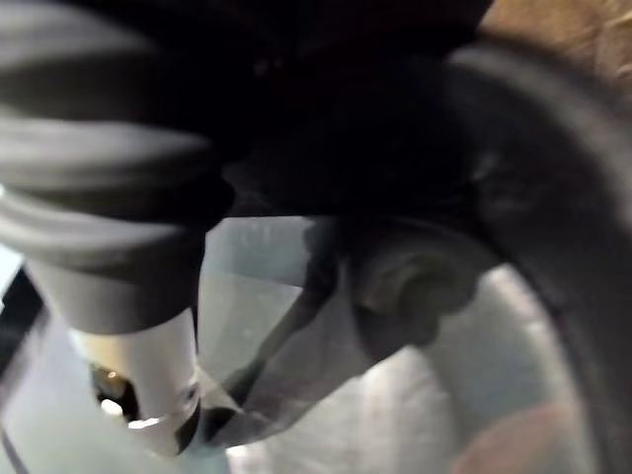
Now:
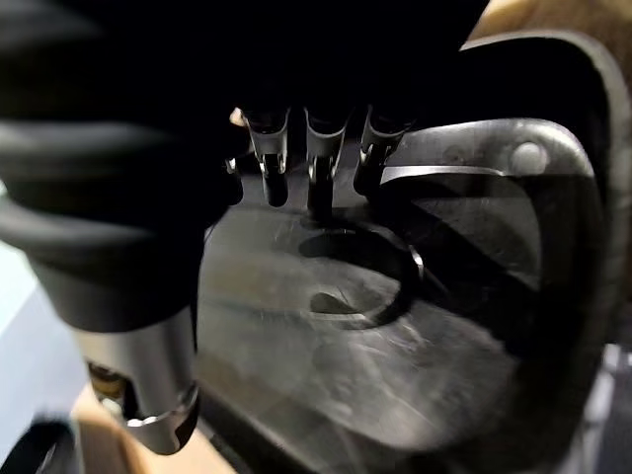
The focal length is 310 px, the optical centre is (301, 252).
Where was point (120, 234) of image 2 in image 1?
on the gripper
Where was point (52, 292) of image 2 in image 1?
on the gripper
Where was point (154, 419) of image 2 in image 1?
on the gripper
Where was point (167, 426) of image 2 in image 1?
on the gripper
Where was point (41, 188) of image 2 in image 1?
on the gripper
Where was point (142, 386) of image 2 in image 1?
on the gripper
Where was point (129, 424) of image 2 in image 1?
on the gripper
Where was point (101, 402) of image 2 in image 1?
on the gripper
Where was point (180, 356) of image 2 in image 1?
on the gripper
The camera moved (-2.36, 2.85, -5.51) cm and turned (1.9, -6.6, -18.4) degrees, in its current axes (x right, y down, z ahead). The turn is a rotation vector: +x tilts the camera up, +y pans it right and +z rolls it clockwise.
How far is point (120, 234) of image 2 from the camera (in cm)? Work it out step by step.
In image 1: it moves with the camera, so can't triangulate
Estimated depth ≈ 5.2 cm
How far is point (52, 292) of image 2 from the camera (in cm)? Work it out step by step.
In image 1: it moves with the camera, so can't triangulate
Estimated depth ≈ 5.8 cm
